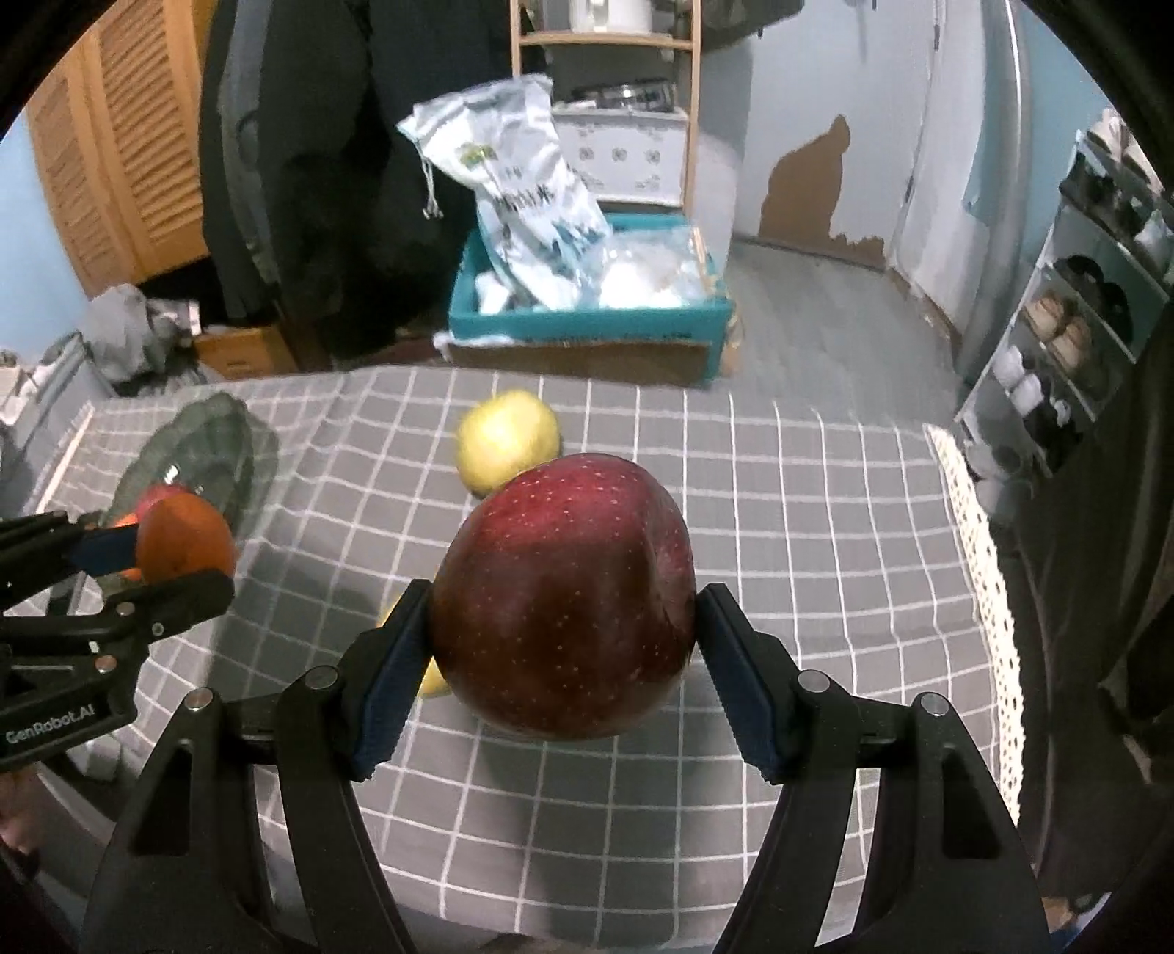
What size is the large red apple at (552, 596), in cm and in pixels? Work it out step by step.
Physical size ~ 6.2 cm
Edge pixels: (431, 596), (694, 596)
Apparent size = 694 - 431 = 263 px
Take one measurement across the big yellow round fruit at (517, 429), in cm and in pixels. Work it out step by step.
Physical size ~ 7.6 cm
Edge pixels: (456, 463), (552, 411)
Apparent size = sqrt((552 - 456)**2 + (463 - 411)**2) = 109 px
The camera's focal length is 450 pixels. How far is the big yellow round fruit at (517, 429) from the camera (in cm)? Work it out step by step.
Depth = focal length * physical size / apparent size = 450 * 7.6 / 109 = 31.4 cm
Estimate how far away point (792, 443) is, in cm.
34.2
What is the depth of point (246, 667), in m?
0.231
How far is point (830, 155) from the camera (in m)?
1.074
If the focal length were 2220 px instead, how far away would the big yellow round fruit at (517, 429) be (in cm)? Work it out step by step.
Depth = focal length * physical size / apparent size = 2220 * 7.6 / 109 = 154.8 cm
